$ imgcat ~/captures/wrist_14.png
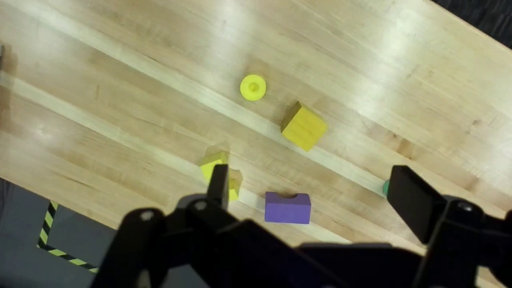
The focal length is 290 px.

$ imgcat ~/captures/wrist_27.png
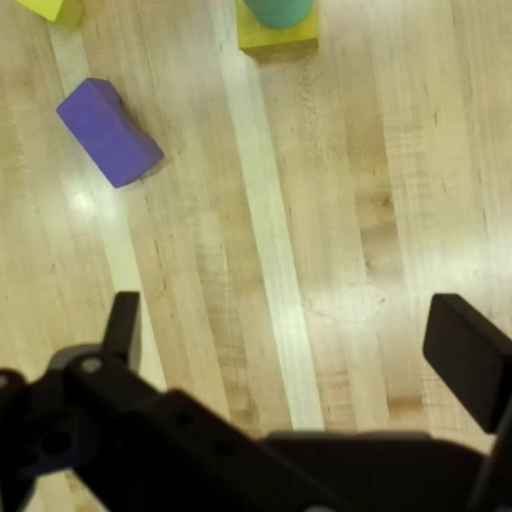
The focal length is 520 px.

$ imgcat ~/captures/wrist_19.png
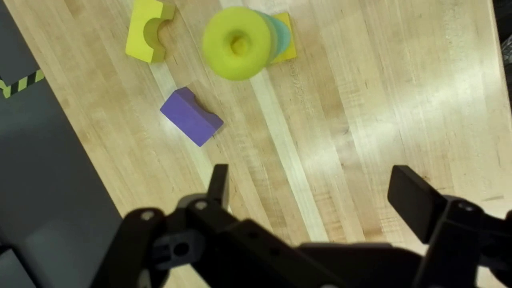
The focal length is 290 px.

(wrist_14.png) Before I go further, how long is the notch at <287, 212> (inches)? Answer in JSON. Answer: {"result_in": 3.0}
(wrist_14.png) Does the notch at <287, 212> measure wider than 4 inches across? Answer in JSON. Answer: {"result": false}
